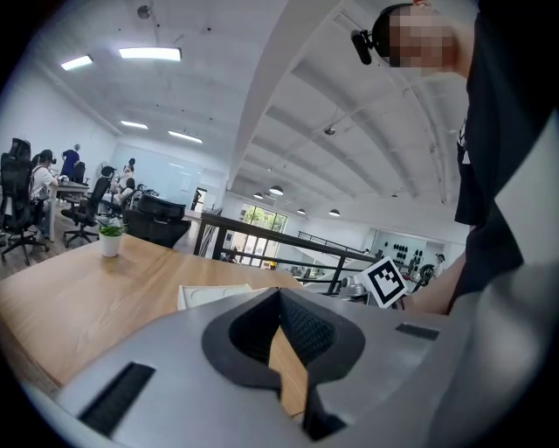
Check whether the distance from the camera to the box at pixel column 208, row 295 is below 70 cm. (Y/N)
=> Y
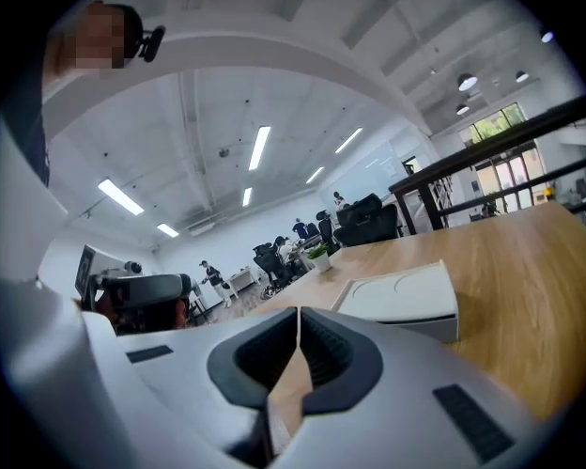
Check whether the distance from the camera to the surface at column 301, row 145 is below 200 cm. (Y/N)
=> N
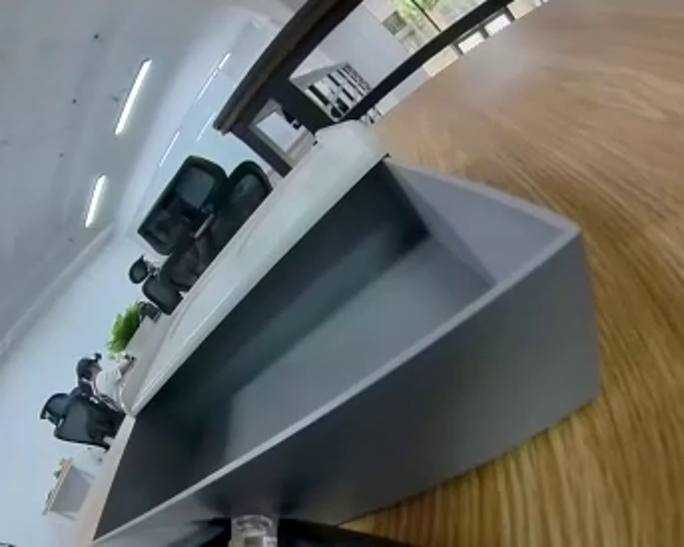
Check whether the distance from the camera to the surface at column 272, row 300 is below 10 cm. (Y/N)
=> N
